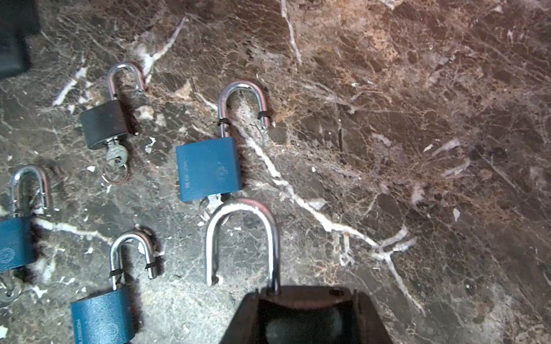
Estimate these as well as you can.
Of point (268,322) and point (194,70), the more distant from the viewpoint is point (194,70).
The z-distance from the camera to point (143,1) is 238 mm.
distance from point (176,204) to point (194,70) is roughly 103 mm
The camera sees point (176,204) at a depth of 221 mm.
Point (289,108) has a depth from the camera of 212 mm.
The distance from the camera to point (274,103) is 214 mm.
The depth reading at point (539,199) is 179 mm.
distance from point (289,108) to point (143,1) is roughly 158 mm
